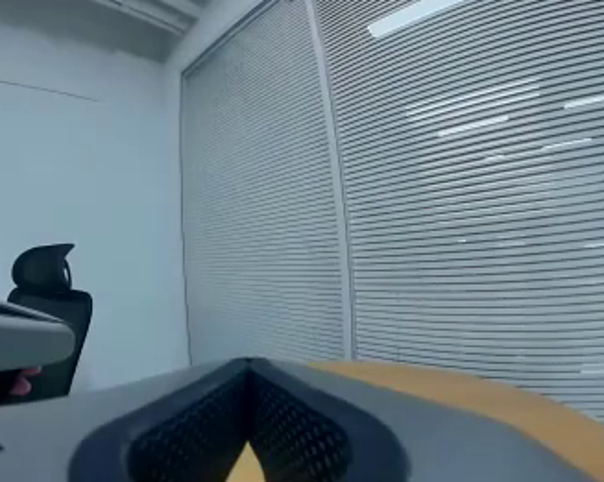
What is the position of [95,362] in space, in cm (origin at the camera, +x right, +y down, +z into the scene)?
(-113.8, 71.2, 124.9)

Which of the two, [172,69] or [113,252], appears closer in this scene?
[113,252]

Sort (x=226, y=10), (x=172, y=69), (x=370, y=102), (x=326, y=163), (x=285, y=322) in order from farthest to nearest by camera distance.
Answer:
(x=172, y=69) > (x=226, y=10) > (x=285, y=322) > (x=326, y=163) > (x=370, y=102)

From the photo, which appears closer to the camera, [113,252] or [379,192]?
[379,192]

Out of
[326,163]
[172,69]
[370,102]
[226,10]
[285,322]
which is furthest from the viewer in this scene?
[172,69]

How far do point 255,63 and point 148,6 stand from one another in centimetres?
106.4

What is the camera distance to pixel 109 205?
142.6 cm

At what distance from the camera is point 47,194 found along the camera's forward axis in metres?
1.173

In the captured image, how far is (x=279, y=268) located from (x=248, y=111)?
77.5cm

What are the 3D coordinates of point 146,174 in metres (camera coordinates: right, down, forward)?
(-1.006, -0.435, 1.613)

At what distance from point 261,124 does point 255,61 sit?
361 millimetres

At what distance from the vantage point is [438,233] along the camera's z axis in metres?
0.799

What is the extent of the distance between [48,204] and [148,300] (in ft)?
2.695

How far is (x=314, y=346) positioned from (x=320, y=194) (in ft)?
1.923

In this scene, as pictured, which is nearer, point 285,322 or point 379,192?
point 379,192

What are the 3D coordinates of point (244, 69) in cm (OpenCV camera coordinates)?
(-27.7, -89.4, 127.9)

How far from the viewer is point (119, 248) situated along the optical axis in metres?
1.434

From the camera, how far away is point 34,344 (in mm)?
120

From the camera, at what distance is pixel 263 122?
3.966 feet

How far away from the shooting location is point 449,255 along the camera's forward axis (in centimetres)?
78.3

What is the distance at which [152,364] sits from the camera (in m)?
1.465

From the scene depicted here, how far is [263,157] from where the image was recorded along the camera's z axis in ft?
3.980

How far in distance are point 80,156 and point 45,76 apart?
0.631 meters
